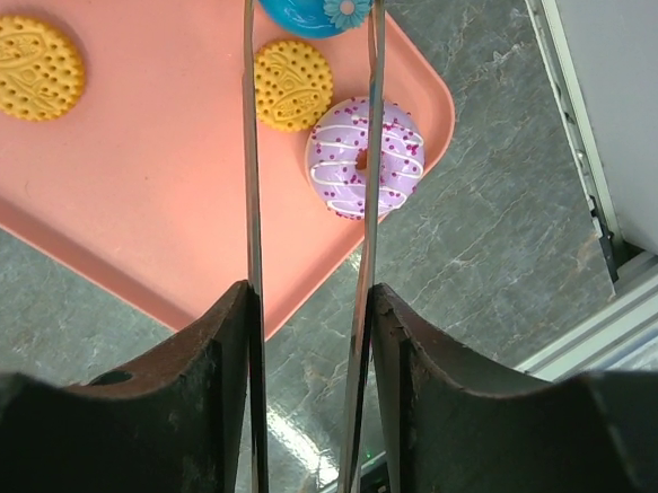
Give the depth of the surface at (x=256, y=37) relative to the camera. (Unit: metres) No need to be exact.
0.23 metres.
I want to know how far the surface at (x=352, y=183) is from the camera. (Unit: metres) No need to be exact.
0.24 metres.
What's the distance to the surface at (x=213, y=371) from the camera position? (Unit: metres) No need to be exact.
0.09 metres.
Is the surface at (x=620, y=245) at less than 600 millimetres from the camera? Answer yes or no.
Yes.
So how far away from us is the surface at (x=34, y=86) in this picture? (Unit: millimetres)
207 millimetres.
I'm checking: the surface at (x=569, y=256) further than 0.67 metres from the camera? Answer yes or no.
No.
